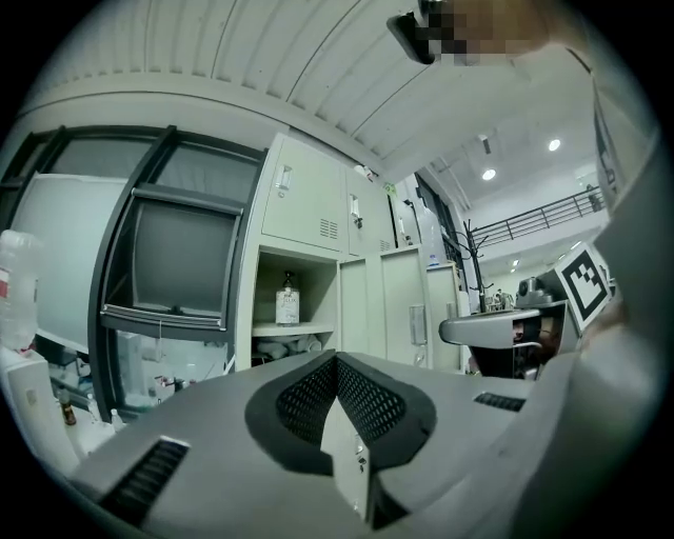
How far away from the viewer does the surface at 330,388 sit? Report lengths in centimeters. ~8.8 centimeters.
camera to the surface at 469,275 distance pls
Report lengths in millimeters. ~4344 millimeters.
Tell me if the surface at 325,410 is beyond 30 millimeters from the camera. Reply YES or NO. YES.
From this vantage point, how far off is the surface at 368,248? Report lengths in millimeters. ~593 millimeters.
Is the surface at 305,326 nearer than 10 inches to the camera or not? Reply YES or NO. NO.
